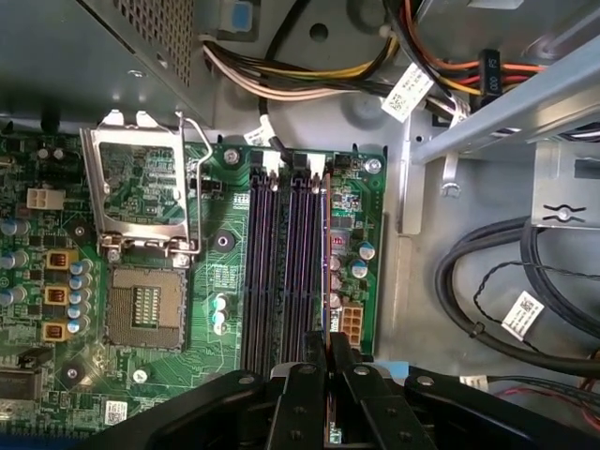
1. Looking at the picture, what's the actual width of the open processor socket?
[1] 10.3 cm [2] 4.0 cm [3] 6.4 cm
2
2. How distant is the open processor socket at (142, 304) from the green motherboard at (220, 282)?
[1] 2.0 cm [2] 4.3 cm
2
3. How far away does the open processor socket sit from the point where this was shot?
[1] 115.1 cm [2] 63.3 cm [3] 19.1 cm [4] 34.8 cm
3
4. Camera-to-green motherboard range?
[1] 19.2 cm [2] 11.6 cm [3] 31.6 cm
1
